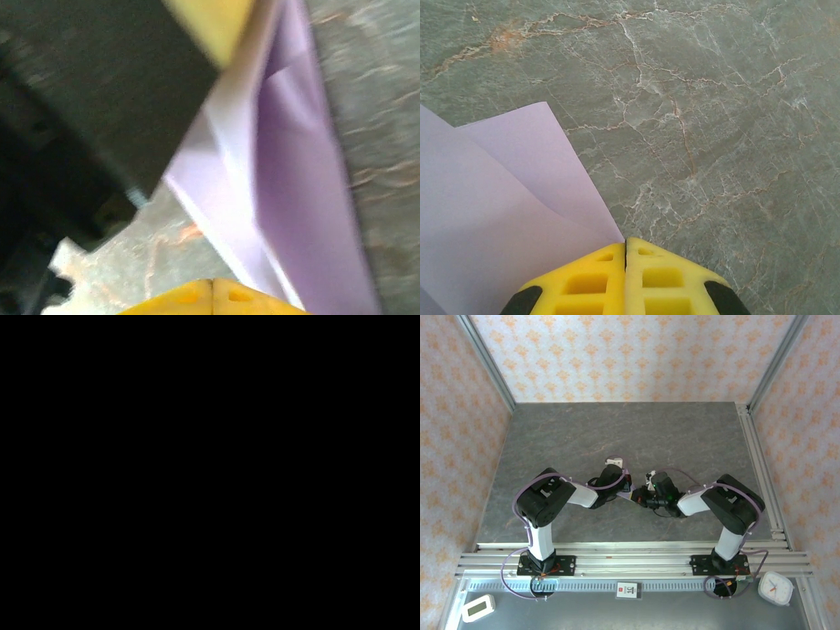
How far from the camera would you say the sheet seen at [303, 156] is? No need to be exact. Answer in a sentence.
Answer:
Seen from the camera, the sheet seen at [303, 156] lies at a depth of 9 centimetres.
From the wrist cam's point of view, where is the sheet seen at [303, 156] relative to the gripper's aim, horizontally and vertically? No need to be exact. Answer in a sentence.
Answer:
The alignment correction needed for the sheet seen at [303, 156] in the end effector's frame is 2 centimetres to the right and 4 centimetres up.
